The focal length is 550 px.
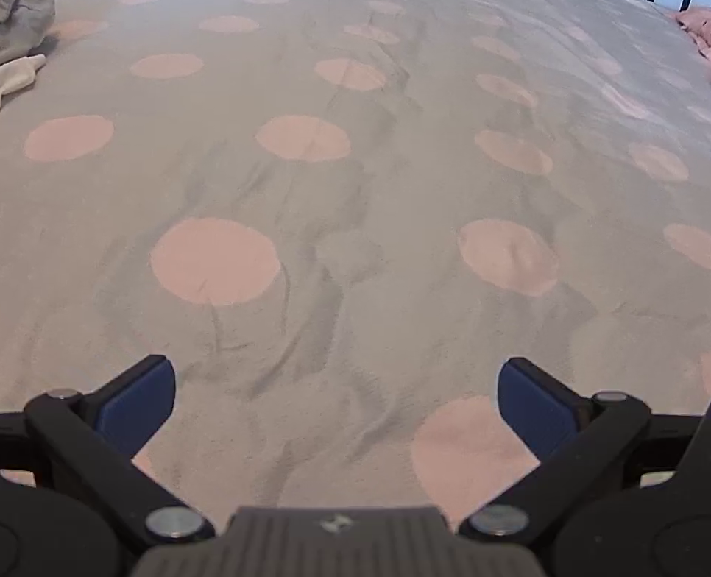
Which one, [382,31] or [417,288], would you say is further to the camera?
[382,31]

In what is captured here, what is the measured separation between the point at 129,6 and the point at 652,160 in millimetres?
658

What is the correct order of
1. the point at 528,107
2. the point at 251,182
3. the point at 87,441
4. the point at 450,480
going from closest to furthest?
the point at 87,441
the point at 450,480
the point at 251,182
the point at 528,107

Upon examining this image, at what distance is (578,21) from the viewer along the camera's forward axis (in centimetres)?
88.9

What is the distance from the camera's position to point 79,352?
0.800ft

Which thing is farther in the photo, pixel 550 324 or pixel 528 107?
pixel 528 107

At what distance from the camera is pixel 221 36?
55.7 cm

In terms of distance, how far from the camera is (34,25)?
1.457ft

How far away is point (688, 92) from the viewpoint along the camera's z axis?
2.331ft

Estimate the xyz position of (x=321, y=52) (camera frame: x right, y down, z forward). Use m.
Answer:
(-0.036, -0.253, 0.556)

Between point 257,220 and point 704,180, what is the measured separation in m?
0.457

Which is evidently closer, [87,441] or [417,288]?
[87,441]

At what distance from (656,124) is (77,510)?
2.227ft

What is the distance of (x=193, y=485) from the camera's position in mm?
209

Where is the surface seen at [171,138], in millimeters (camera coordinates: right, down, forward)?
(-138, -110, 385)

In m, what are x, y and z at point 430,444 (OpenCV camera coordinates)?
(0.034, 0.071, 0.241)

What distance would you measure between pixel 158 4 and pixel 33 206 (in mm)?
459

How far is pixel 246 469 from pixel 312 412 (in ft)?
0.137

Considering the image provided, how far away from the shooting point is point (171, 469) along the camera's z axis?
0.698ft

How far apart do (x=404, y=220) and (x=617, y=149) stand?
0.937ft

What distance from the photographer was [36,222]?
299mm

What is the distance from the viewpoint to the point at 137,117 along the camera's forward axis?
402 mm

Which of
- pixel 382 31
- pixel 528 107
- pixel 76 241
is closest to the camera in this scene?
pixel 76 241
